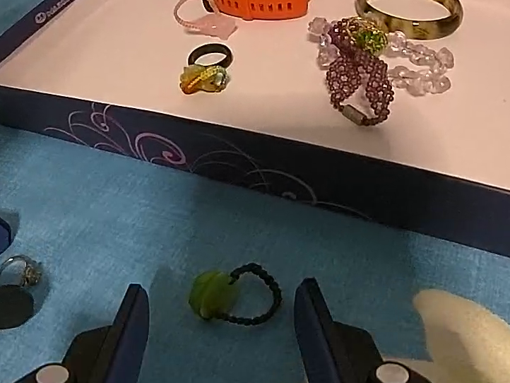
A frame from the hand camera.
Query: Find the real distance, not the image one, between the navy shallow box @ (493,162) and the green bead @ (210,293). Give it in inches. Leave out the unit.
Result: 4.6
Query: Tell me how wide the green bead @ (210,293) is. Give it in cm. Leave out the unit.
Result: 1.4
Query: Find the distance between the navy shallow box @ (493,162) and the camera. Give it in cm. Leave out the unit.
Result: 14.4
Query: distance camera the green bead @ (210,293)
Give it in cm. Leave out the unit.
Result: 12.6
